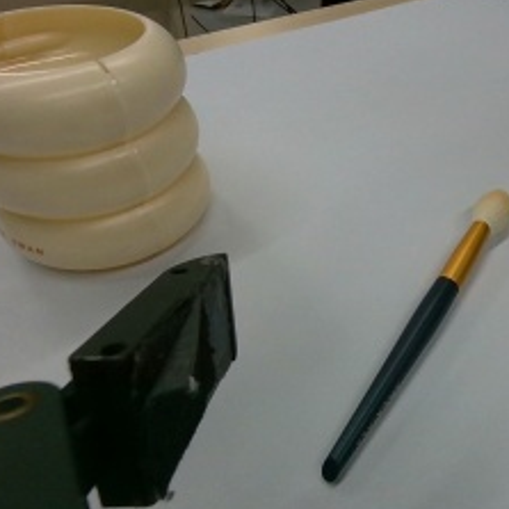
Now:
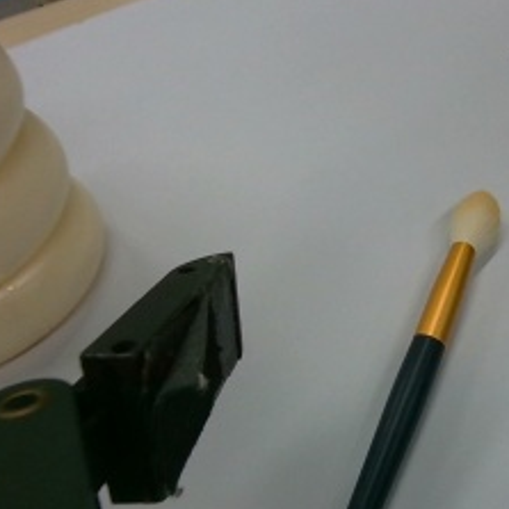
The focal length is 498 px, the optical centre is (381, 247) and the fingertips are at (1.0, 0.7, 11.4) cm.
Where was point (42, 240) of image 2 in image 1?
[175, 180]
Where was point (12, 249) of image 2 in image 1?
[160, 178]
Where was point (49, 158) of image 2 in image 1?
[187, 128]
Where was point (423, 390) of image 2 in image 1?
[435, 320]
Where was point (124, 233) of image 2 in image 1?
[222, 197]
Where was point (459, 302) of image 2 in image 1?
[474, 262]
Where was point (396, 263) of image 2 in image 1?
[426, 236]
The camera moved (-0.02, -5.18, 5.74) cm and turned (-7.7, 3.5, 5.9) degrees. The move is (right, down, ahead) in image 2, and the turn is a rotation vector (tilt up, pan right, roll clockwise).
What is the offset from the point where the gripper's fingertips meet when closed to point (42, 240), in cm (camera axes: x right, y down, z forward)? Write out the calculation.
Match in image 1: (175, 180)
Lens distortion: small
Corrected for the turn = (175, 180) rotated by (7.7, -3.5, -5.9) degrees = (123, 132)
Parallax in y = 132 - 240 = -108 px
Pixels from centre = 132 - 247 = -115 px
Depth = (focal length × move down - pixels from centre × move ahead) / parallax = (498 × (-5.18) - (-115) × 5.74) / (-108) = (-2579.64 - (-660.1)) / (-108) = -1919.54 / (-108) = 17.8 cm
Right of the camera ≈ -12.3 cm
Down from the camera ≈ -0.2 cm
Offset = (right, down, depth) - fingertips = (-12.3, -0.2, 17.8) - (1.0, 0.7, 11.4) = (-13.3, -0.9, 6.4) cm
Between the fingers? no
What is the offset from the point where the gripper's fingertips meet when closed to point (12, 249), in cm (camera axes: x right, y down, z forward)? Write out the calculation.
Match in image 1: (160, 178)
Lens distortion: small
Corrected for the turn = (160, 178) rotated by (7.7, -3.5, -5.9) degrees = (106, 131)
Parallax in y = 131 - 249 = -118 px
Pixels from centre = 131 - 247 = -116 px
Depth = (focal length × move down - pixels from centre × move ahead) / parallax = (498 × (-5.18) - (-116) × 5.74) / (-118) = (-2579.64 - (-665.84)) / (-118) = -1913.8 / (-118) = 16.2 cm
Right of the camera ≈ -12.2 cm
Down from the camera ≈ 0.1 cm
Offset = (right, down, depth) - fingertips = (-12.2, 0.1, 16.2) - (1.0, 0.7, 11.4) = (-13.2, -0.6, 4.8) cm
Between the fingers? no
